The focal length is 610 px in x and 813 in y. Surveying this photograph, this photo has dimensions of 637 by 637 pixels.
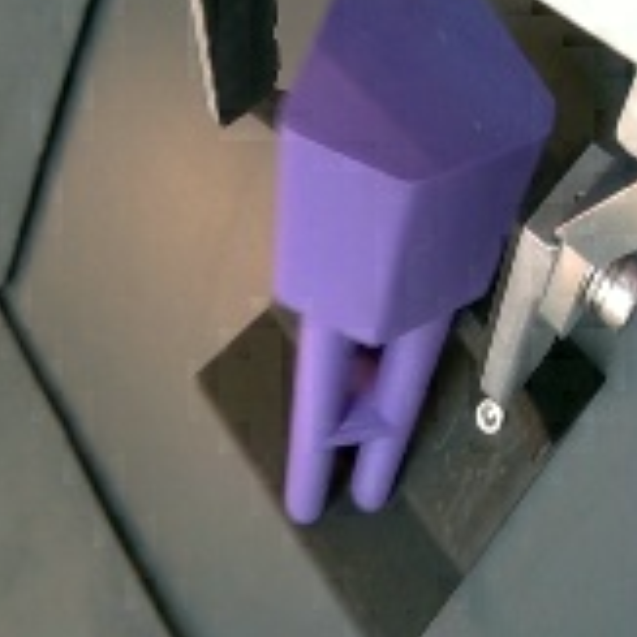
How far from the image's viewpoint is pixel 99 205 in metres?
0.347

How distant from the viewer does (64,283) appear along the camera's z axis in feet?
1.216

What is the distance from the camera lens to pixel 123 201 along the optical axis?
33.6cm

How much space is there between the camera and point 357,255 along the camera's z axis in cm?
12.3

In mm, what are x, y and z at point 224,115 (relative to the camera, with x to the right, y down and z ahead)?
(-24, -39, 159)

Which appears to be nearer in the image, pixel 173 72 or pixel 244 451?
pixel 244 451

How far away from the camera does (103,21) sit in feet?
1.095

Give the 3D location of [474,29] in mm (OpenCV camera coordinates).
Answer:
(33, -46, 127)

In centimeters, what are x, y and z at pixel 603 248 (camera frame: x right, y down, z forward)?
(4.8, -0.9, 10.1)

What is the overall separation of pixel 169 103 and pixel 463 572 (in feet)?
0.712

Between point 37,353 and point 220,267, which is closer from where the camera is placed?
point 220,267

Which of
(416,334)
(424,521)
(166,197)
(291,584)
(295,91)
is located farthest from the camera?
(166,197)

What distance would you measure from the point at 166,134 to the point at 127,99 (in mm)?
34

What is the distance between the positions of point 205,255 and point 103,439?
0.118 m

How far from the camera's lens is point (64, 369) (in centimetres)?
37.7

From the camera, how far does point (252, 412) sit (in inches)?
10.05

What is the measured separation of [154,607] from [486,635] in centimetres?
18.6

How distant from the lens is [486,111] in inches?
4.60

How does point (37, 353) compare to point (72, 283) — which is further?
point (37, 353)

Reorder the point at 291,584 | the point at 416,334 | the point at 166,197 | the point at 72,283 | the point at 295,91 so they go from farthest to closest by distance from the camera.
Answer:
the point at 72,283 → the point at 166,197 → the point at 291,584 → the point at 416,334 → the point at 295,91

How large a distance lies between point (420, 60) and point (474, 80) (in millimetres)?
11

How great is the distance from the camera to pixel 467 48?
12.4 centimetres

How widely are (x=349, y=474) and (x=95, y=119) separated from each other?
213mm
